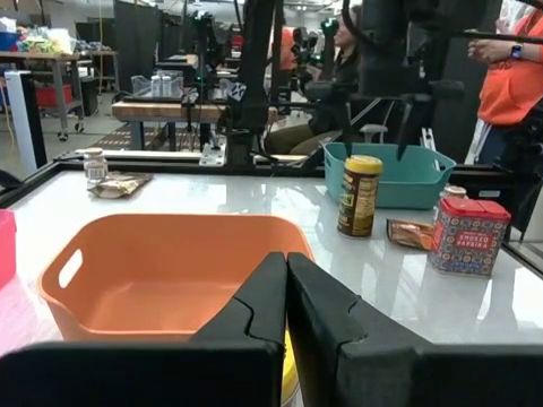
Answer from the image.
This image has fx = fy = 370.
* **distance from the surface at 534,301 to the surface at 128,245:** 17.1 in.
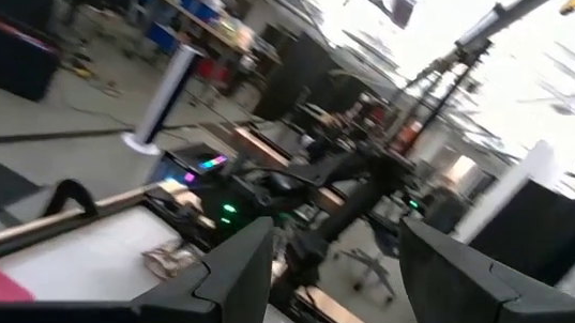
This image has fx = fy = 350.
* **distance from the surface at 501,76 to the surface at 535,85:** 15.8 in.
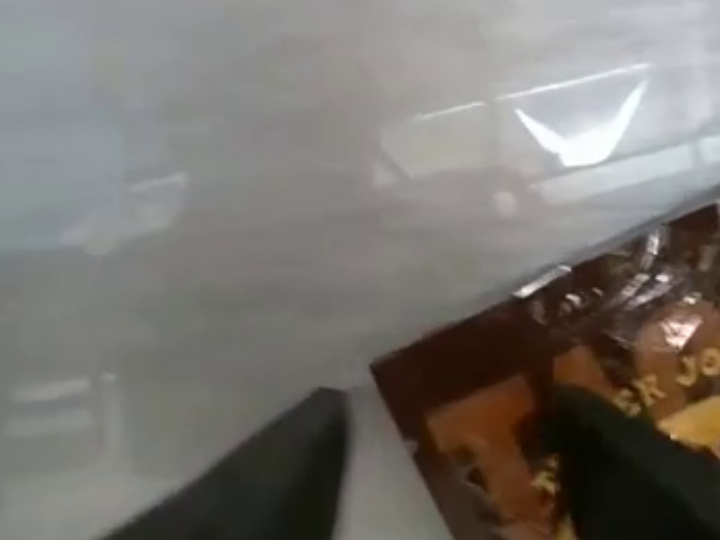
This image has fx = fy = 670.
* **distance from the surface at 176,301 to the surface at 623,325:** 2.5 in.
